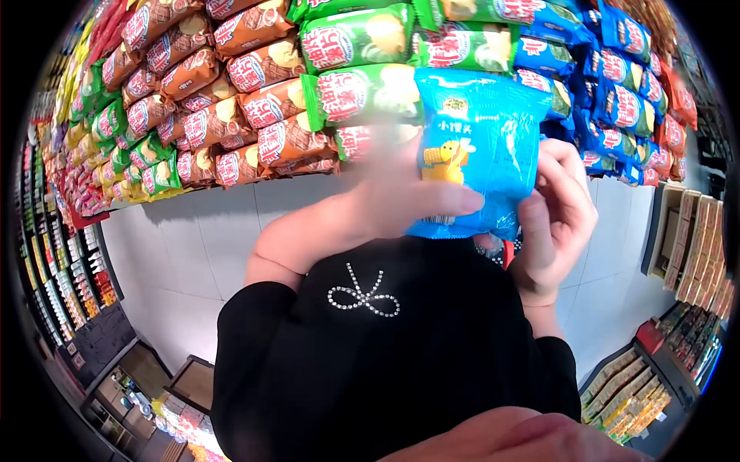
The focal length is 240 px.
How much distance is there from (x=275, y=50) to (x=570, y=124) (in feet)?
1.16

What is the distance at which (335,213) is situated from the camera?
17.8 cm

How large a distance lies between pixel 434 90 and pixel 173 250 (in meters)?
2.66

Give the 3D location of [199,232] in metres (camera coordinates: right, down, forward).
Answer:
(-1.425, 0.064, 1.490)

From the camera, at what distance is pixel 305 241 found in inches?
8.25

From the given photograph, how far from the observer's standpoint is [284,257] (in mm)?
242

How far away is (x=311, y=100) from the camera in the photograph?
0.19 m

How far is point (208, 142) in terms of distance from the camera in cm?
22.9

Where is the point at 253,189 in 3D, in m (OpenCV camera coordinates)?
(-0.787, -0.225, 1.339)

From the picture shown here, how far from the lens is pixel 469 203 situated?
4.59 inches

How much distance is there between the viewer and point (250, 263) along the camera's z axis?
0.881 feet

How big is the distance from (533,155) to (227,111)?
297 millimetres

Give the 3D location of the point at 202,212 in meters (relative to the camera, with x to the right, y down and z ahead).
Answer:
(-1.318, -0.090, 1.413)

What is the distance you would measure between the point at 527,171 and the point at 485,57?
0.397 feet

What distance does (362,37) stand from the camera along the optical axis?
0.14 metres

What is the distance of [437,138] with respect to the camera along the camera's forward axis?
0.365 feet

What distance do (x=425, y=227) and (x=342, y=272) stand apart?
99mm
